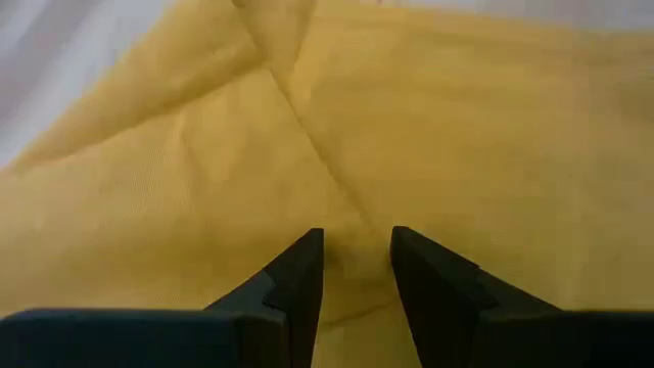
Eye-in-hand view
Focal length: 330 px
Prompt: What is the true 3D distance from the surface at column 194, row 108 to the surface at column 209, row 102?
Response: About 0.007 metres.

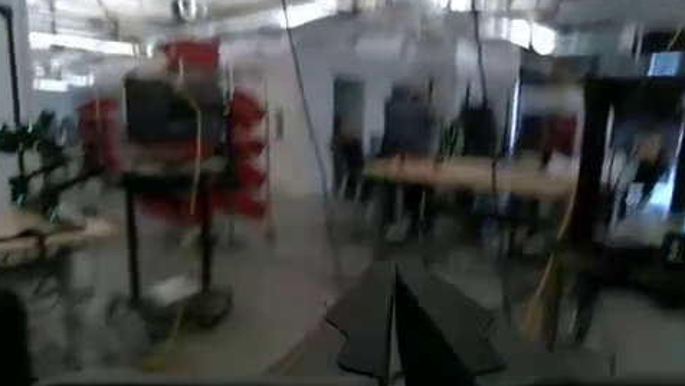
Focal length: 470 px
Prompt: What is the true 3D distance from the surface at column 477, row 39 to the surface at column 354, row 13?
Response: About 1.168 metres.

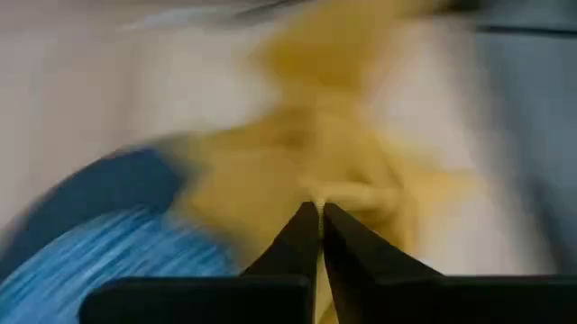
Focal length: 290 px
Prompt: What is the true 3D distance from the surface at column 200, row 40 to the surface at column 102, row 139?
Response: About 0.171 metres.

